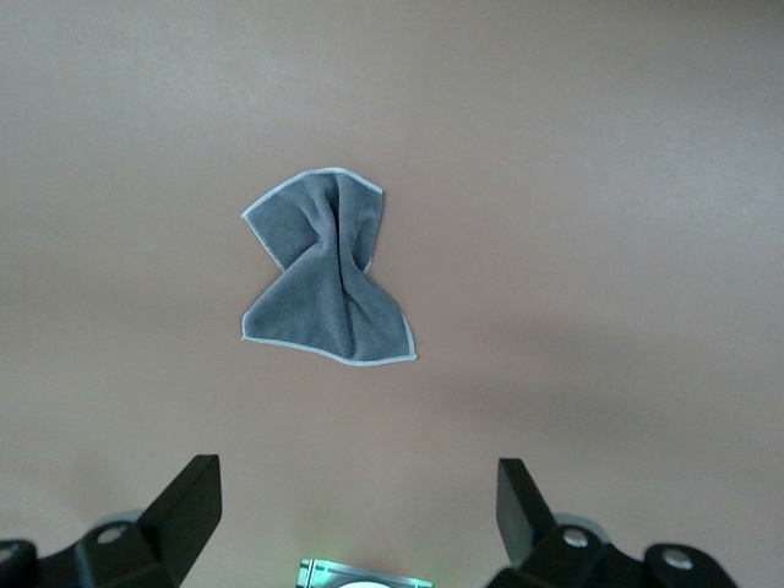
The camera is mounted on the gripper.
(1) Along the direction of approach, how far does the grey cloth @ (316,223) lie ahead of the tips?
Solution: 0.402 meters forward.
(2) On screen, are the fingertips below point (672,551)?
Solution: No.
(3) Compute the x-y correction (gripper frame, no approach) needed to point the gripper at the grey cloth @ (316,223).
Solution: You'd move 0.076 meters to the left and 0.098 meters up.
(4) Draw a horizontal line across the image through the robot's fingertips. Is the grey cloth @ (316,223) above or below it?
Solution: In the image, the grey cloth @ (316,223) is above the robot's fingertips.
